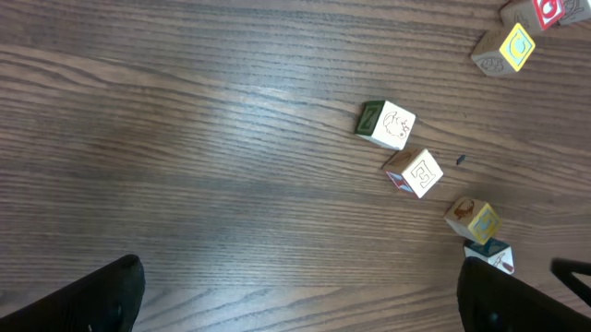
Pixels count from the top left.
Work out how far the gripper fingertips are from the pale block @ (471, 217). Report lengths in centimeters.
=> Roughly 23.9 centimeters.
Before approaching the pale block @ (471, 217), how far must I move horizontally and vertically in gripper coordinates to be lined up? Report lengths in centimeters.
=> 16.0 centimeters to the right and 8.9 centimeters down.
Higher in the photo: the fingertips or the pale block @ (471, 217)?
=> The pale block @ (471, 217).
